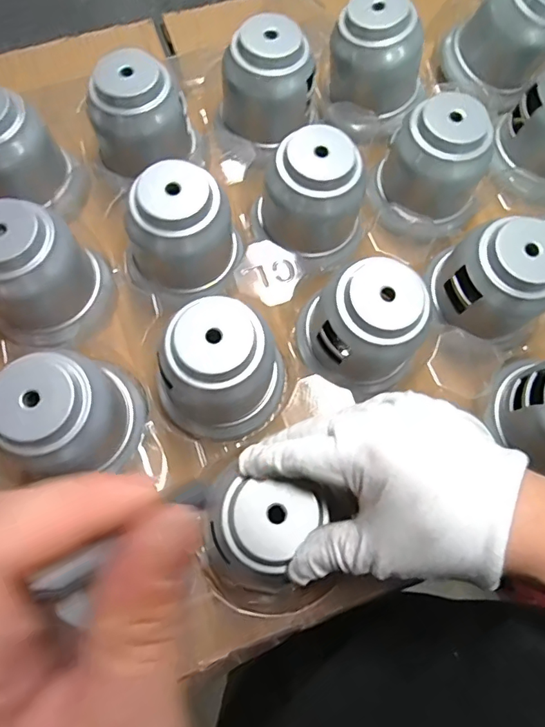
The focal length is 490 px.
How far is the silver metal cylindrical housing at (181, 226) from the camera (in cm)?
34.5
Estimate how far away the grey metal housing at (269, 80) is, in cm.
38.8
